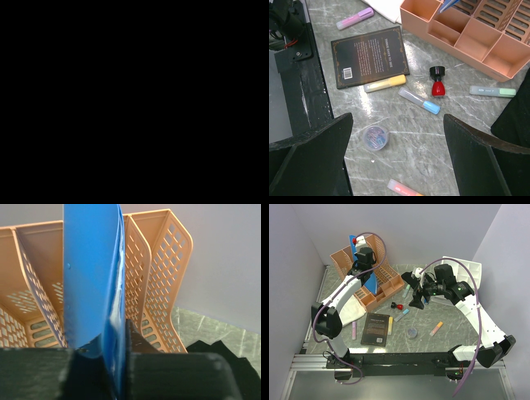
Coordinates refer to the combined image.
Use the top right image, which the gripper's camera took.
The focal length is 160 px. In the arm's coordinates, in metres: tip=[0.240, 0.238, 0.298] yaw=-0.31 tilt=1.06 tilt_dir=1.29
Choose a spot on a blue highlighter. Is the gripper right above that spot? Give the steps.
Blue highlighter: pixel (419, 100)
Spot straight below the gripper: (407, 123)
Offset right in the image ≈ 0.031 m
Offset up in the image ≈ 0.059 m
Image right, in the arm's axes = (cos(yaw), sin(yaw)) = (cos(-0.31), sin(-0.31)) = (0.952, -0.305)
Image up, in the arm's axes = (-sin(yaw), cos(yaw)) = (0.305, 0.952)
Move = offset right × image right + offset up × image up = 0.031 × (0.952, -0.305) + 0.059 × (0.305, 0.952) = (0.048, 0.047) m
New position = tip + move = (0.240, 0.238) + (0.048, 0.047) = (0.288, 0.285) m
Distance to move = √(0.048² + 0.047²) = 0.067 m
Lined up (within 0.02 m)? 0.067 ≥ 0.02, so no
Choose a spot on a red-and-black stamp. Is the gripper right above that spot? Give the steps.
Red-and-black stamp: pixel (437, 81)
Spot straight below the gripper: (407, 123)
Offset right in the image ≈ 0.078 m
Offset up in the image ≈ 0.107 m
Image right, in the arm's axes = (cos(yaw), sin(yaw)) = (cos(-0.31), sin(-0.31)) = (0.952, -0.305)
Image up, in the arm's axes = (-sin(yaw), cos(yaw)) = (0.305, 0.952)
Move = offset right × image right + offset up × image up = 0.078 × (0.952, -0.305) + 0.107 × (0.305, 0.952) = (0.107, 0.078) m
New position = tip + move = (0.240, 0.238) + (0.107, 0.078) = (0.347, 0.316) m
Distance to move = √(0.107² + 0.078²) = 0.132 m
Lined up (within 0.02 m)? 0.132 ≥ 0.02, so no
